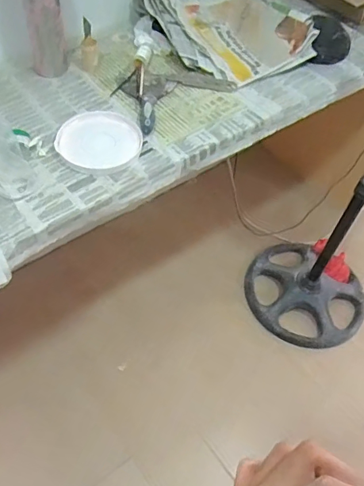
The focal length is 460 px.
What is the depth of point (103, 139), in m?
0.96
